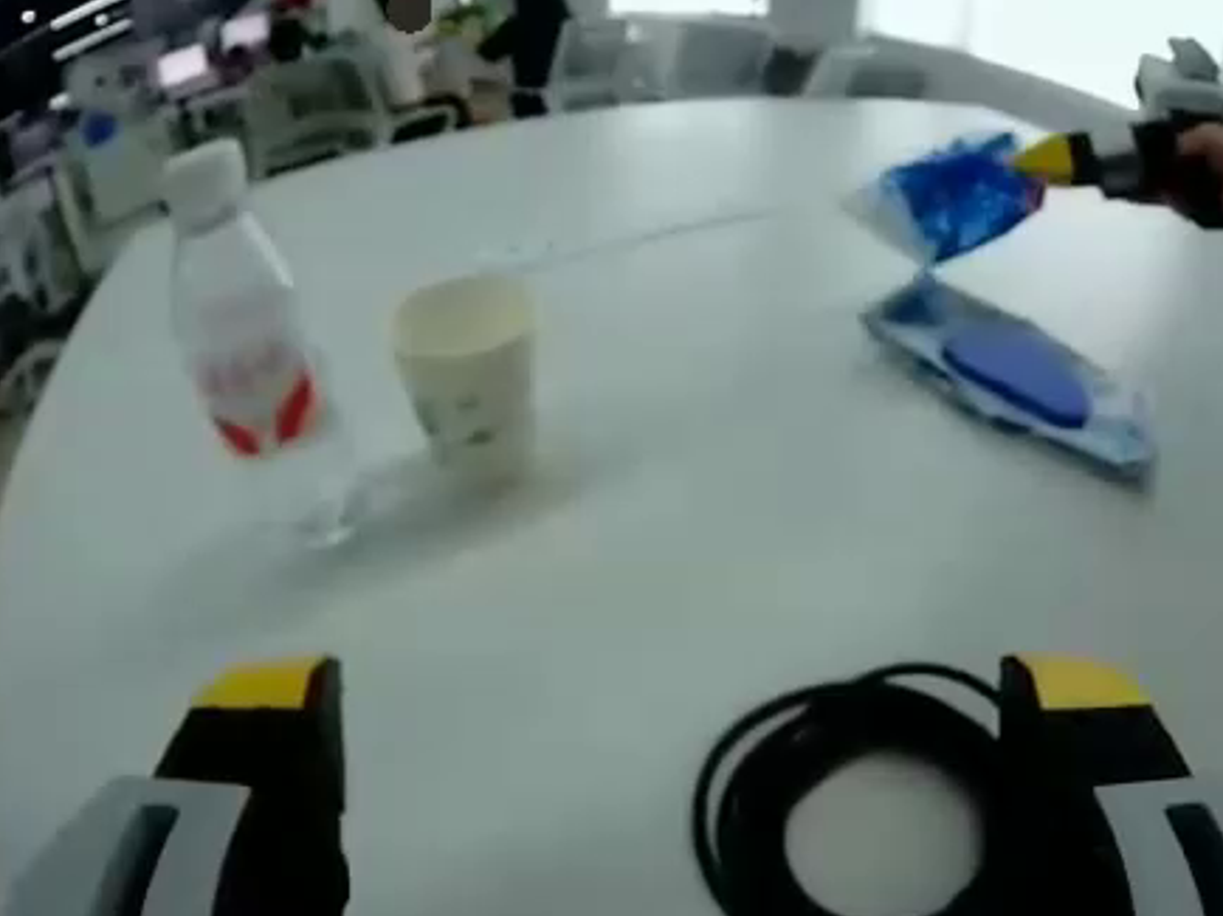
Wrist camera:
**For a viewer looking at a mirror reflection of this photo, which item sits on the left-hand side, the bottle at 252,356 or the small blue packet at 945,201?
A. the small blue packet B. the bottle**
A

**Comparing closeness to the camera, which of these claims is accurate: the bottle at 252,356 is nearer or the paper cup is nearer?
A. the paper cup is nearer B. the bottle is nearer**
B

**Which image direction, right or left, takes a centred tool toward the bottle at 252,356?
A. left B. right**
A

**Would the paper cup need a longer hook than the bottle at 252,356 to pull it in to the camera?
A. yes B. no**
A

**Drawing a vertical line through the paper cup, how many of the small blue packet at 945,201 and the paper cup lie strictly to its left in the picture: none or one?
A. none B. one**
A

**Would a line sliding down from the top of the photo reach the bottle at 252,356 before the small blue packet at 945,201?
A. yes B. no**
B

